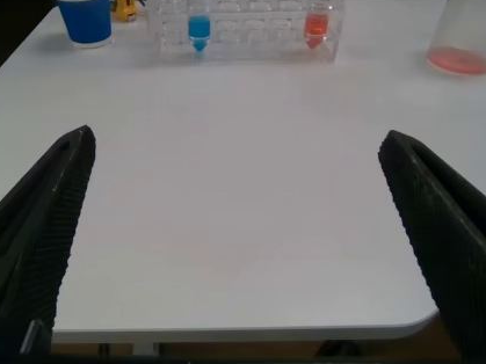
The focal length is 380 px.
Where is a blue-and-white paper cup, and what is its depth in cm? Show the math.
Location: (78, 4)
Opposite edges: (59, 8), (109, 5)
Apparent span = √((109 - 59)² + (8 - 5)²) = 50 px
Actual span ≈ 6.4 cm
Depth = focal length · actual span / apparent span = 380 · 6.4 / 50 = 48.6 cm
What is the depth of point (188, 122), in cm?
38.6
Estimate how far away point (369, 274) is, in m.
0.249
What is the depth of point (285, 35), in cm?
46.8
